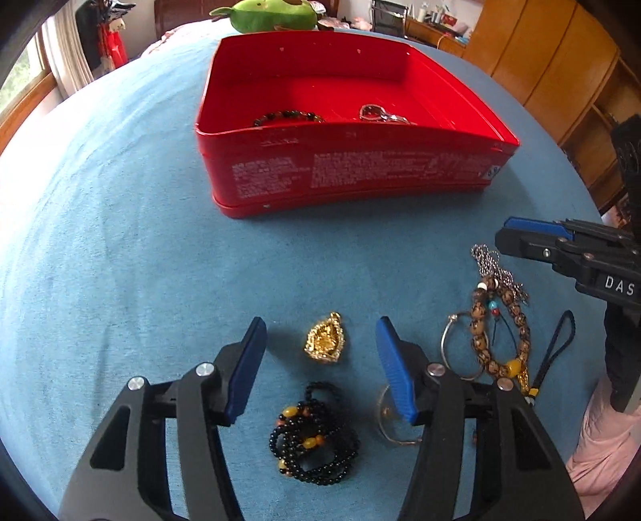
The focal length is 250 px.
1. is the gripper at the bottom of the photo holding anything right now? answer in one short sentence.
no, its jaws are open and there's nothing gripped between them.
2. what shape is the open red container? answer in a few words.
rectangular with rounded corners
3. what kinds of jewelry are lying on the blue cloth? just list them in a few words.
gold pendant, beaded strands, hoops, silver chain
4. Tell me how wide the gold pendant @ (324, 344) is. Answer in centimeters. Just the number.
2.1
